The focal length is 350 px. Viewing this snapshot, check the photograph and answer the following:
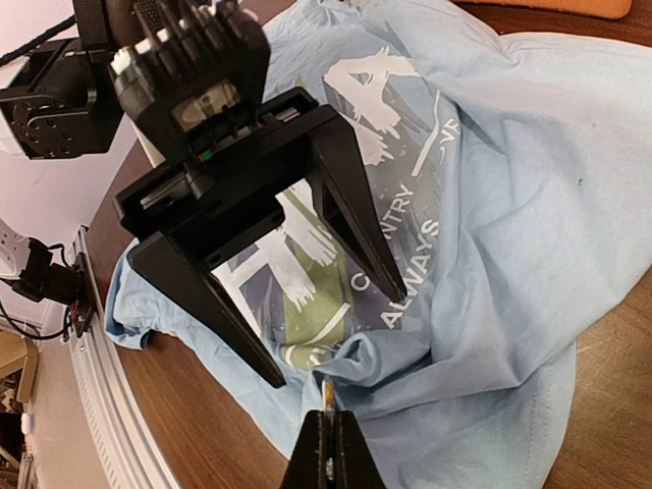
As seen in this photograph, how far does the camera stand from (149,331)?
31.7cm

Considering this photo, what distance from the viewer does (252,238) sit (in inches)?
7.07

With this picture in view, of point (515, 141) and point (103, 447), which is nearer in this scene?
point (515, 141)

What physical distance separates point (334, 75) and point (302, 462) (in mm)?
312

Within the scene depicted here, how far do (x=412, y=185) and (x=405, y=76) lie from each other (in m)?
0.105

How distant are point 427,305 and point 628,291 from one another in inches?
4.15

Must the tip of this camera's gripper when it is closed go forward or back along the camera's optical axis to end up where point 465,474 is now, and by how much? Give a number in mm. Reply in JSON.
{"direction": "forward", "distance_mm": 33}

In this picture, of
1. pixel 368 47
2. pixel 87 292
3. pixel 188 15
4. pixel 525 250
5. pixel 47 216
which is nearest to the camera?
pixel 188 15

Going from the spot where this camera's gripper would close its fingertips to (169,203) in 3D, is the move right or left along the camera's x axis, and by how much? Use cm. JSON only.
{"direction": "left", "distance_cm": 6.9}

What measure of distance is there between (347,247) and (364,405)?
0.251 feet

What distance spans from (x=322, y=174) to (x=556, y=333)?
12.9 cm

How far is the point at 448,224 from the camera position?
0.167 meters

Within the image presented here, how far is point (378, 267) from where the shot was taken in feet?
0.470

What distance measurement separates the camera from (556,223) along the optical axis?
14.7 cm

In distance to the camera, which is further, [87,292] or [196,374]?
[87,292]

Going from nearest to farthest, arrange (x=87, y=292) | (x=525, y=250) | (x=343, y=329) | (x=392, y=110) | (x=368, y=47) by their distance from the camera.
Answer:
(x=525, y=250)
(x=343, y=329)
(x=392, y=110)
(x=368, y=47)
(x=87, y=292)

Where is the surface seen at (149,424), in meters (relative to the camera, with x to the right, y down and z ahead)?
(-0.180, 0.180, 0.276)

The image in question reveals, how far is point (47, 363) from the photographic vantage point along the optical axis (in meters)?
0.520

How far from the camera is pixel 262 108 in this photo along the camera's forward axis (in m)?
0.140

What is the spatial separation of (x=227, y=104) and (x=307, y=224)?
0.523 ft

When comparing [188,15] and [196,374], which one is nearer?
[188,15]

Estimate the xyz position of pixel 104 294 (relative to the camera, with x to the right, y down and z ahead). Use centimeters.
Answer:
(-33.2, 7.7, 42.8)

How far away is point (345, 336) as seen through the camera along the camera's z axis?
0.195 m

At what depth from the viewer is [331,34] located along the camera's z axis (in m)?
0.330

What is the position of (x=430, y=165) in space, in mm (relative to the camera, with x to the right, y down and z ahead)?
(63, -49, 210)

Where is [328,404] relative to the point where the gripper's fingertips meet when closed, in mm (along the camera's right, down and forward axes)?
(-2, -8, 0)

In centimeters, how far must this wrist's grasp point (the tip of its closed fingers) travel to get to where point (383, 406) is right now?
4.8
